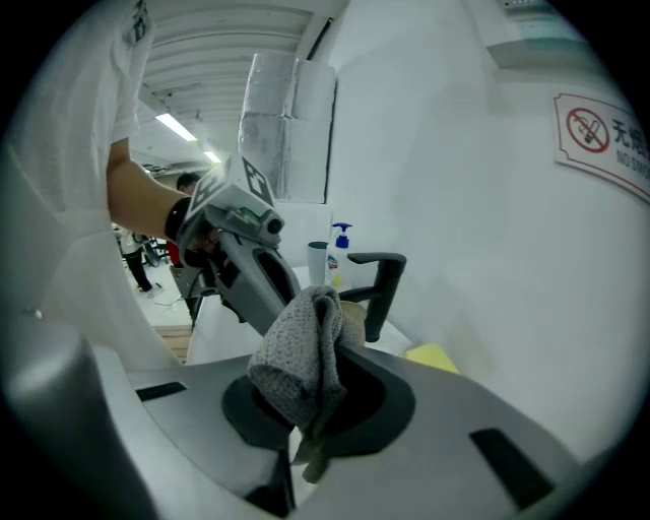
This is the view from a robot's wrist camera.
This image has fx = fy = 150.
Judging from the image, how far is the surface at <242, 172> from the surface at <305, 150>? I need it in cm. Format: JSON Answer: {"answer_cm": 55.2}
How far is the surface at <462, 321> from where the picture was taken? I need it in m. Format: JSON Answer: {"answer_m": 0.202}
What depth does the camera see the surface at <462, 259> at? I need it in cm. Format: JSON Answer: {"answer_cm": 20.5}
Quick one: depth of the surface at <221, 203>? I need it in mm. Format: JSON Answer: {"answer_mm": 117}
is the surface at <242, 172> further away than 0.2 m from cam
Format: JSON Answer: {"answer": false}
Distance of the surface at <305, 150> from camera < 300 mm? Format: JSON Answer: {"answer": false}
